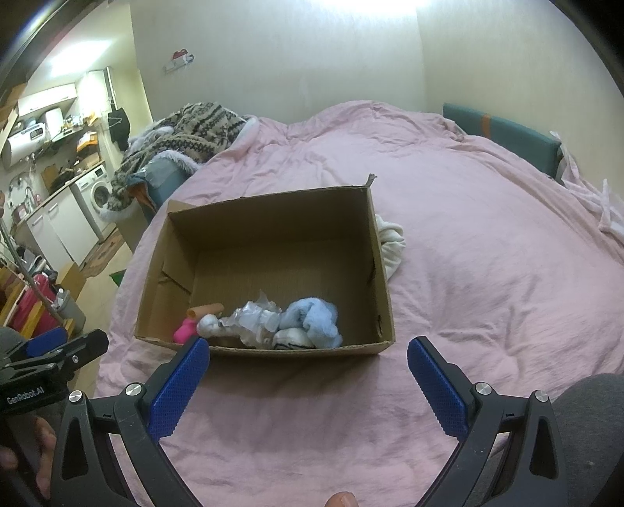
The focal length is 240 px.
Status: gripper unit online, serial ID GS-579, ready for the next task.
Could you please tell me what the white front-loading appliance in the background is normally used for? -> Washing clothes
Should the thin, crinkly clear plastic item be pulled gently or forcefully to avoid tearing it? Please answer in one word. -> Gently
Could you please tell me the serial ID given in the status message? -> The serial ID is GS-579.
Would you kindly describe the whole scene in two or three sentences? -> A gripper with blue pads reaches over a bed covered in wrinkled pink fabric, where an open container holds a few small soft-looking items. A patterned blanket lies at the far left of the bed against a pale wall. In the background on the left there is a kitchen area with white cabinets and appliances.
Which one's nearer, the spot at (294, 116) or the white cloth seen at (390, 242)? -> the white cloth seen at (390, 242)
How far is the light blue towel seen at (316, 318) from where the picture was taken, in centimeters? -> about 23.3 cm
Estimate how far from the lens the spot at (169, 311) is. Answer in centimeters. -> about 29.0 cm
